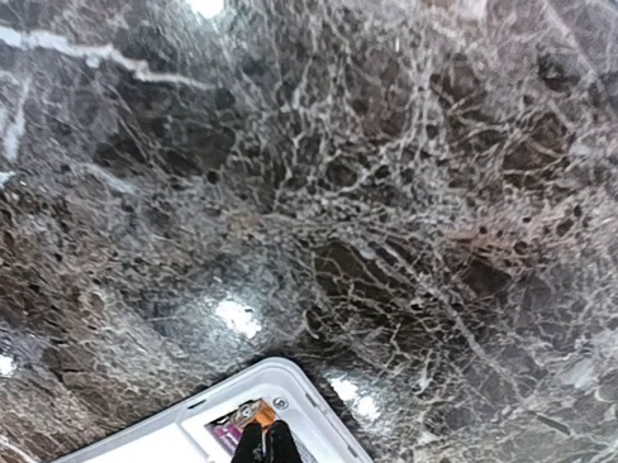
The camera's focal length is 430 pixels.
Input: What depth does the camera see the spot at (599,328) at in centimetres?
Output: roughly 10.8 centimetres
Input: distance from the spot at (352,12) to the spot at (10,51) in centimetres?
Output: roughly 10.8 centimetres
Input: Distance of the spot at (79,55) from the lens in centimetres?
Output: roughly 10.7 centimetres
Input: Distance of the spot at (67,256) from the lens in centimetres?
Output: roughly 12.1 centimetres
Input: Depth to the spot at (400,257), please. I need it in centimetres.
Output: roughly 11.0 centimetres
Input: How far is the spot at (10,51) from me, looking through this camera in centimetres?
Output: roughly 10.9 centimetres
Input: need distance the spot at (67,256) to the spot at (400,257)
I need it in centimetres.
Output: roughly 9.9 centimetres
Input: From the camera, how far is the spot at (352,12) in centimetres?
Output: roughly 9.8 centimetres
